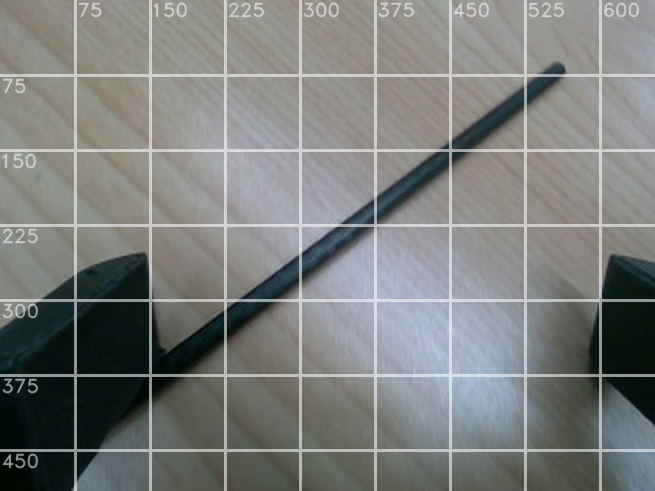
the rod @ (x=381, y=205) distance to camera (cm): 11
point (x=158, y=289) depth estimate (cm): 10
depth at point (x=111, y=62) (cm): 12
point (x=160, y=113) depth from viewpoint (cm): 12
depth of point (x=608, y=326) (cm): 8
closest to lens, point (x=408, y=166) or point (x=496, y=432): point (x=496, y=432)
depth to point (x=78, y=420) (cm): 6
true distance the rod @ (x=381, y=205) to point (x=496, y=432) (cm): 5
